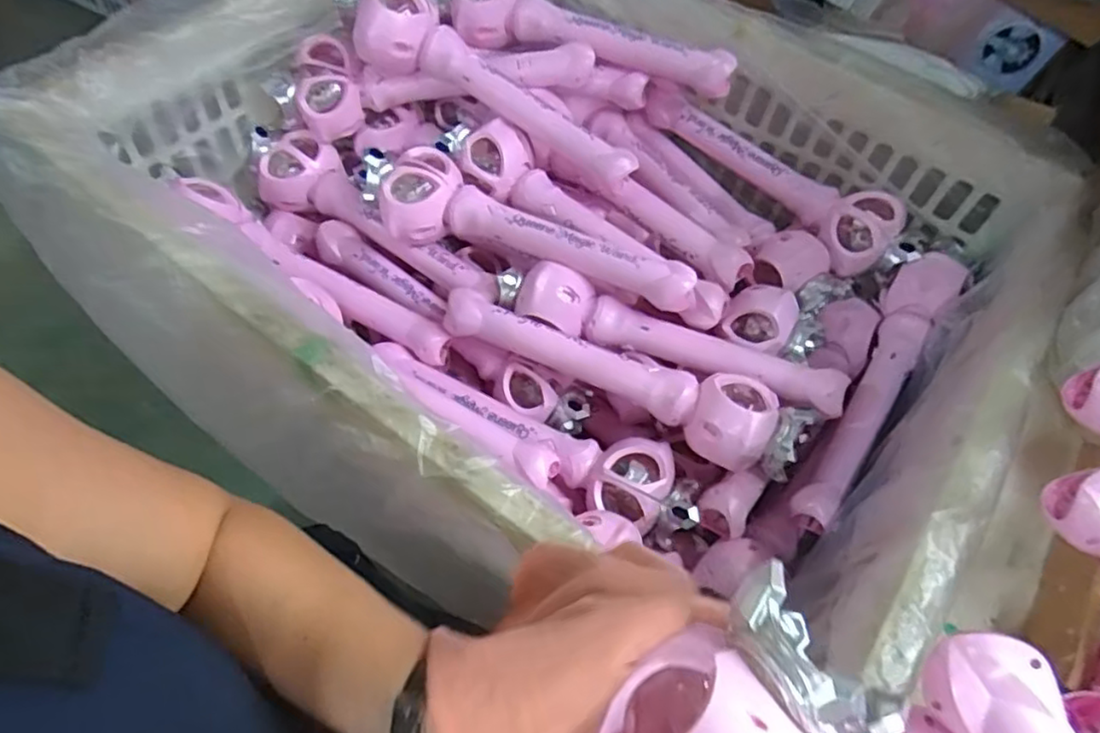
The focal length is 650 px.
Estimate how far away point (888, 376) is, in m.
0.64
